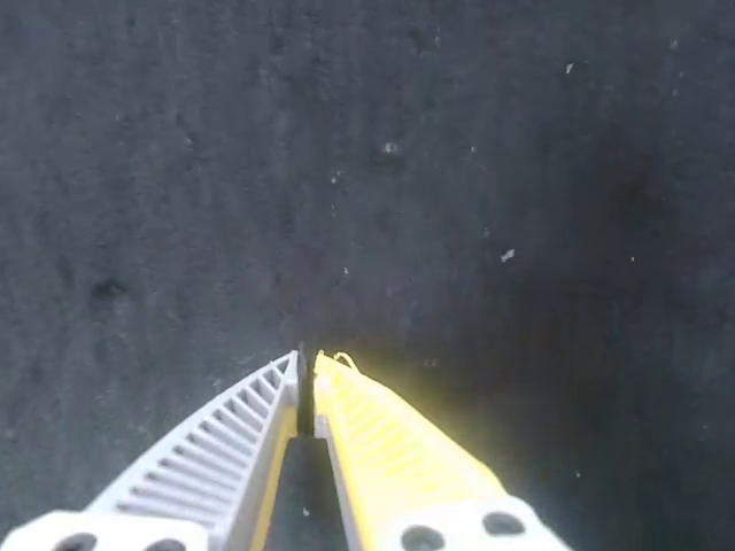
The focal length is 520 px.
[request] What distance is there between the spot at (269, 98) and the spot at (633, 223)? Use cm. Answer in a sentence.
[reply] The spot at (269, 98) and the spot at (633, 223) are 10.7 centimetres apart.
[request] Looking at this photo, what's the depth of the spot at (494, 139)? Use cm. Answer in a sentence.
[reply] The range from the camera to the spot at (494, 139) is 14.6 centimetres.
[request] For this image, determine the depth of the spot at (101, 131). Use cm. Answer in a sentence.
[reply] Along the camera's viewing axis, the spot at (101, 131) is 14.9 centimetres out.
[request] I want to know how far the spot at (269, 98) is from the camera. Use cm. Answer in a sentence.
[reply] The distance between the lens and the spot at (269, 98) is 14.9 centimetres.
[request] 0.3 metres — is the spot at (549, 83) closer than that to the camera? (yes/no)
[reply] yes
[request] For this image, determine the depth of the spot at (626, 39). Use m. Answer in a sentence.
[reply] From the lens, the spot at (626, 39) is about 0.148 metres away.
